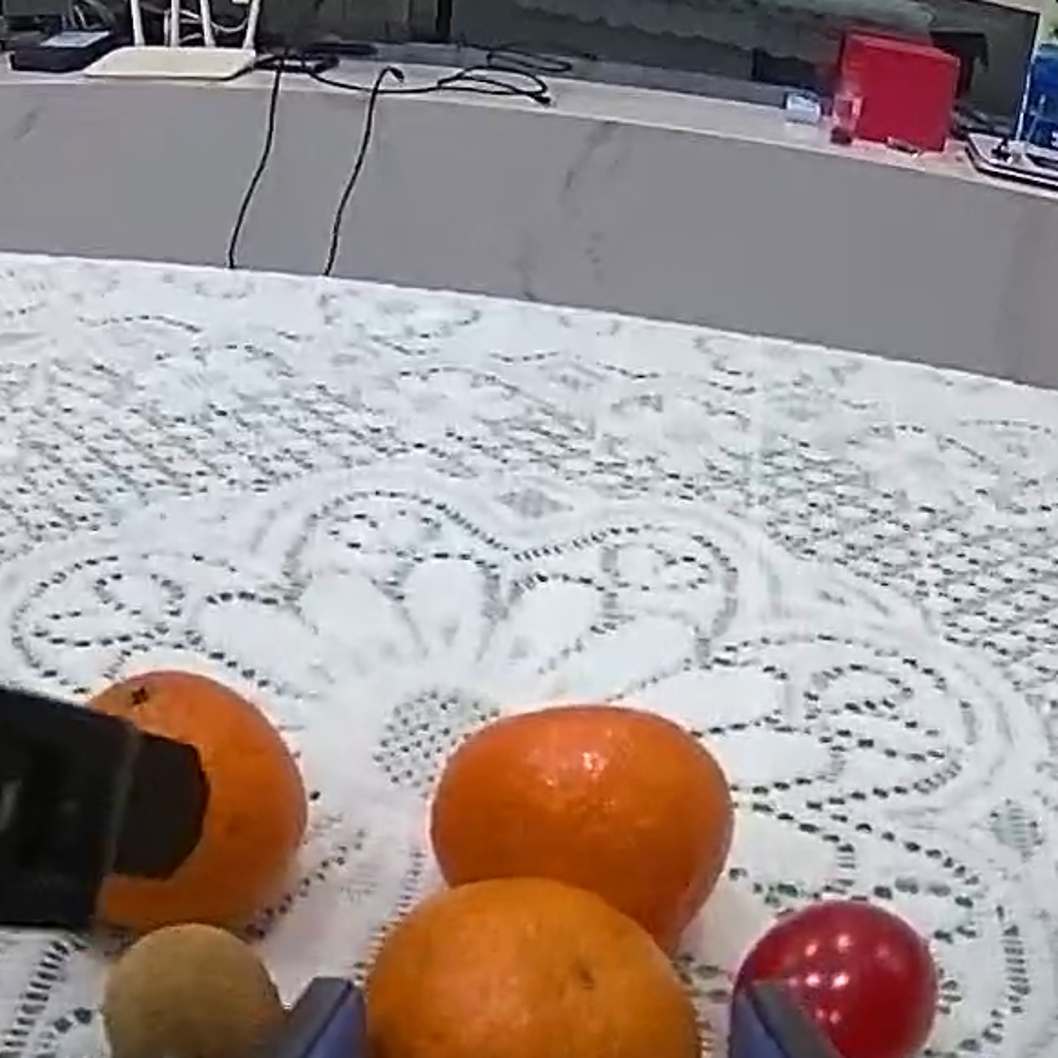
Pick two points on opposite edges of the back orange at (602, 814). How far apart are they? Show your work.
Actual size ≈ 4.7 cm
Edge pixels: (443, 769), (731, 851)
Size in the image = sqrt((731 - 443)^2 + (851 - 769)^2) = 299 px
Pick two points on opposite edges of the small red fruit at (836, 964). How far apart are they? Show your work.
Actual size ≈ 2.8 cm
Edge pixels: (778, 923), (929, 1031)
Size in the image = sqrt((929 - 778)^2 + (1031 - 923)^2) = 186 px
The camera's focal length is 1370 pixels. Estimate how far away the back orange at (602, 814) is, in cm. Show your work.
Depth = focal length * actual size / size in the image = 1370 * 4.7 / 299 = 21.5 cm
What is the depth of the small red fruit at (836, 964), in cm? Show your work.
Depth = focal length * actual size / size in the image = 1370 * 2.8 / 186 = 20.6 cm
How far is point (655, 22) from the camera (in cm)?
162.5
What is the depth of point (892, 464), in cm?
41.5
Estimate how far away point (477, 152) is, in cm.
145.5
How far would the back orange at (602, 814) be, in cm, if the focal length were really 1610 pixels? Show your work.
Depth = focal length * actual size / size in the image = 1610 * 4.7 / 299 = 25.3 cm
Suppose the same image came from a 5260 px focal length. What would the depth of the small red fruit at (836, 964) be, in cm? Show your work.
Depth = focal length * actual size / size in the image = 5260 * 2.8 / 186 = 79.2 cm
